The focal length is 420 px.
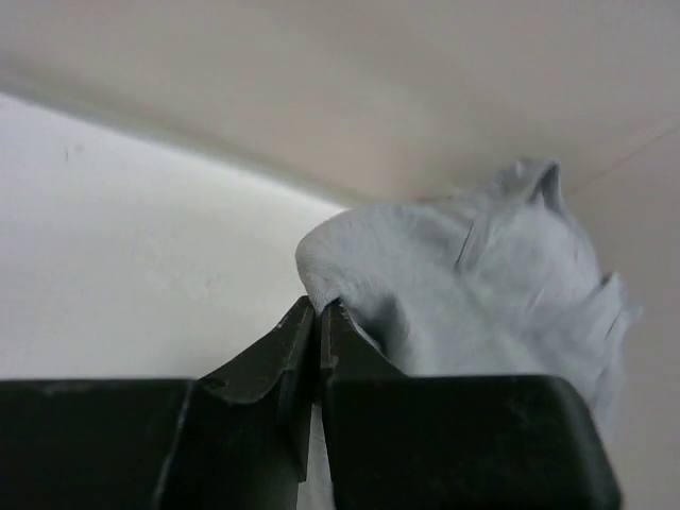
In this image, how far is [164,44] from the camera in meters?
0.483

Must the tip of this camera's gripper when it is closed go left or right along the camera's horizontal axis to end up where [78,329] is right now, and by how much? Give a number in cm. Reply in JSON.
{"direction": "left", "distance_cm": 24.2}

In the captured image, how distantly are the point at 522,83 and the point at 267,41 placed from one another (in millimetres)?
370

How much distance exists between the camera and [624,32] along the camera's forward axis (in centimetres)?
54.7

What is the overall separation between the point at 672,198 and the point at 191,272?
799 millimetres

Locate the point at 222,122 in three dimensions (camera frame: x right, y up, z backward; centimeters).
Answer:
(-15.6, 19.7, -58.8)

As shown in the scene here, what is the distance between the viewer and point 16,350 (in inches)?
14.26

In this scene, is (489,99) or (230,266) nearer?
(230,266)

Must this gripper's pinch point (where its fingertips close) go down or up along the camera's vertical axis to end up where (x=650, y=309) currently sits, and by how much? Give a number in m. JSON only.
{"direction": "down", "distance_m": 0.068}

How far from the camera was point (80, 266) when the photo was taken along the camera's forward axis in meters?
0.432

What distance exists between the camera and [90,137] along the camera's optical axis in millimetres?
521

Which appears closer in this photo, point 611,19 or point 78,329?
point 78,329

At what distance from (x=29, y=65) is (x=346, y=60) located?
38.0cm

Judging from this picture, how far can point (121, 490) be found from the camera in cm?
2.9

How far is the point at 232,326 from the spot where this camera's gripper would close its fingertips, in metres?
0.378

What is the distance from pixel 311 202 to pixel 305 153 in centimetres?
9.5

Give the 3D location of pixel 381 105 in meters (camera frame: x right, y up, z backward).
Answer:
(0.073, 0.226, -0.600)

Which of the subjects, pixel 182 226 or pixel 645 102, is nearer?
pixel 182 226

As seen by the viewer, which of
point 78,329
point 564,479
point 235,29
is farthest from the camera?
point 235,29

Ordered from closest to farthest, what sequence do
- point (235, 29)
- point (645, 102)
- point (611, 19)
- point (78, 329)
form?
1. point (78, 329)
2. point (235, 29)
3. point (611, 19)
4. point (645, 102)

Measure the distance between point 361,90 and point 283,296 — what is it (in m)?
0.307

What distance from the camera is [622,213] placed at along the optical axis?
2.540 feet

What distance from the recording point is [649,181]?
0.743m

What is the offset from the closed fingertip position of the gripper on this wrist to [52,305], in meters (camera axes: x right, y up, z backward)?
(-0.266, -0.026, -0.248)

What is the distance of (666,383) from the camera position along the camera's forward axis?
0.673 m

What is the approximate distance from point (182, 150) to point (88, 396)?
629 mm

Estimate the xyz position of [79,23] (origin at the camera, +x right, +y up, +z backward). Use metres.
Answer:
(-0.279, 0.261, -0.452)
